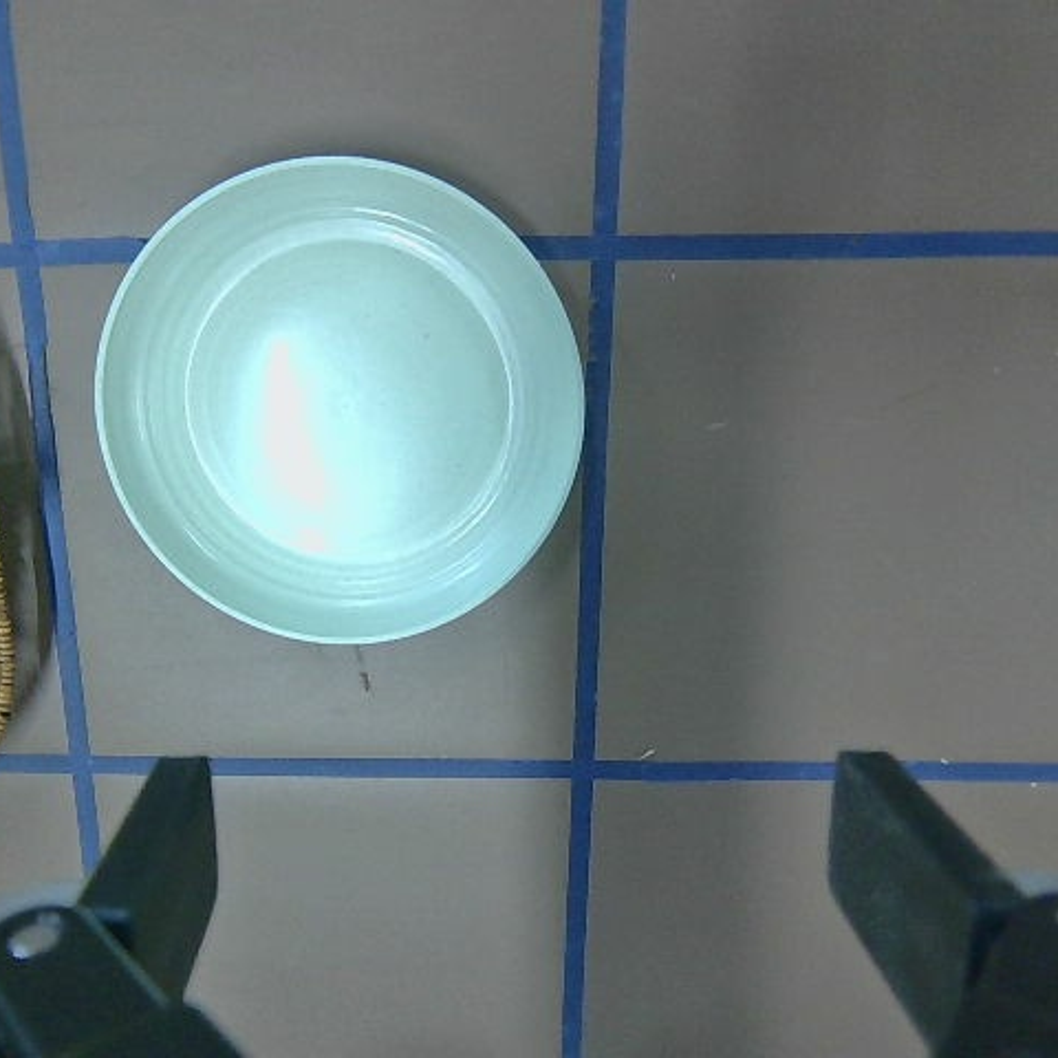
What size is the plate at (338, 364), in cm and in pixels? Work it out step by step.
Actual size ≈ 19.7 cm
Opposite edges: (339, 157), (339, 642)
Size in pixels = 642 − 157 = 485 px
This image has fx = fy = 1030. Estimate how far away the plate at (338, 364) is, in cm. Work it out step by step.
Distance from the camera = focal length × actual size ÷ size in pixels = 1030 × 19.7 ÷ 485 = 41.8 cm
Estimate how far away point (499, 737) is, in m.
0.483
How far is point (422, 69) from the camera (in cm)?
40.3
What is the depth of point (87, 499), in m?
0.457
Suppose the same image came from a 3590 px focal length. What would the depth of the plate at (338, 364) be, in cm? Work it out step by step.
Distance from the camera = focal length × actual size ÷ size in pixels = 3590 × 19.7 ÷ 485 = 145.8 cm
